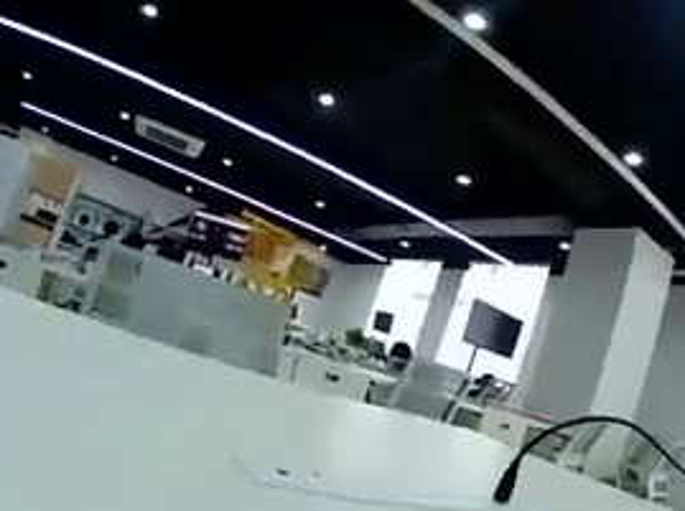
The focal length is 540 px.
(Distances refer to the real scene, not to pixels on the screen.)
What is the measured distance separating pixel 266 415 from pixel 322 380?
6.428ft

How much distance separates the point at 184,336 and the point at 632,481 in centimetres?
397.8

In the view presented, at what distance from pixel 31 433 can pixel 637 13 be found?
3.02m

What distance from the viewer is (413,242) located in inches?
242.41

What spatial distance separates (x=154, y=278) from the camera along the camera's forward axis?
4.460 ft

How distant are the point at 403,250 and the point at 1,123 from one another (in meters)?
5.03

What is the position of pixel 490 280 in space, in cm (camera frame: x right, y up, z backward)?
(171.6, -28.5, -608.0)

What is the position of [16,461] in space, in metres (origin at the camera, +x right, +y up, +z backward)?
(-0.164, -0.092, -0.213)

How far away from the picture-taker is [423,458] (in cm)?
60.2

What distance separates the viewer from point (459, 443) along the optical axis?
2.908 feet

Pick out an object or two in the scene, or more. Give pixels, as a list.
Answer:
- thin black data cable (505, 484)

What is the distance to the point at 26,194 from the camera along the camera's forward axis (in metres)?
2.11

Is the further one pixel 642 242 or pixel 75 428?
pixel 642 242

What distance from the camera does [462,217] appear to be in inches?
231.25

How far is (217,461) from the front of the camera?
34.2 centimetres

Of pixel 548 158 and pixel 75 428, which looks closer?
pixel 75 428

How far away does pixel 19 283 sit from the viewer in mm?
1880

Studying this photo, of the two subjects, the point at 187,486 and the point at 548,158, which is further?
the point at 548,158
